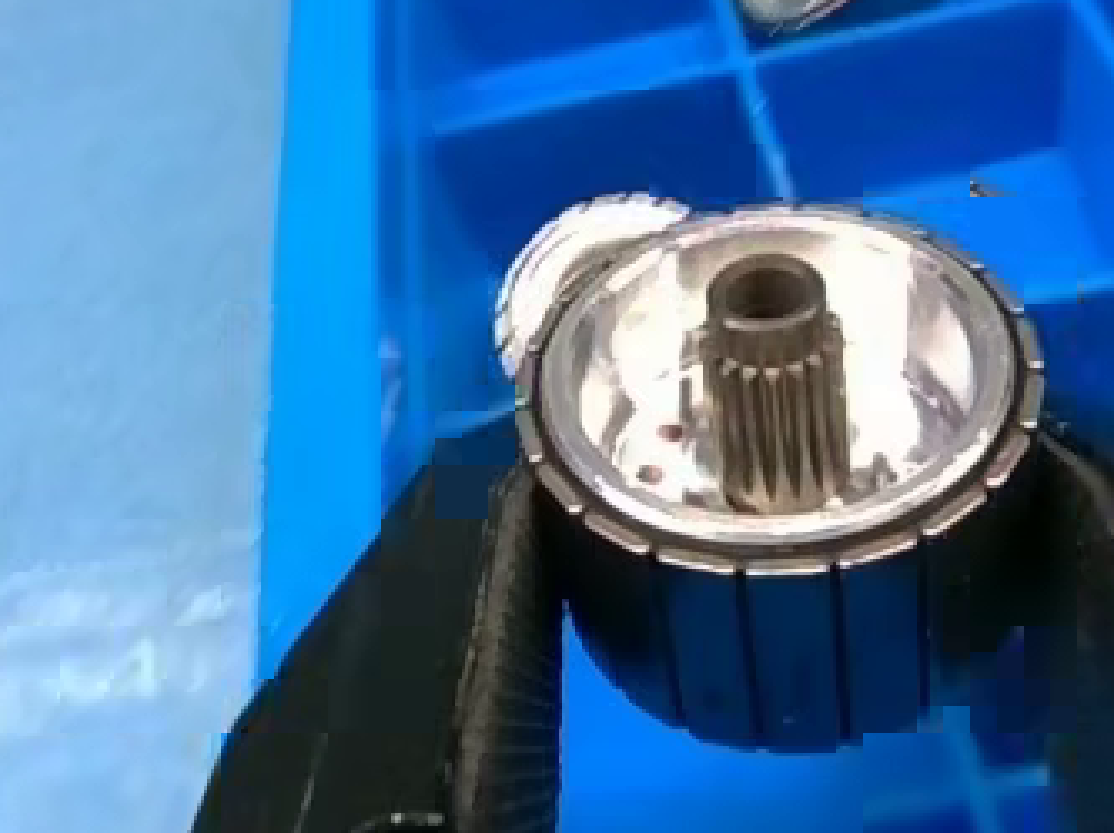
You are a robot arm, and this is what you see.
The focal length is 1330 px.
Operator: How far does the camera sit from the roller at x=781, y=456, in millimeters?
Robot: 88 millimeters
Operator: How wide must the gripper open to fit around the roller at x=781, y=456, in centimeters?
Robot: 3.3 centimeters
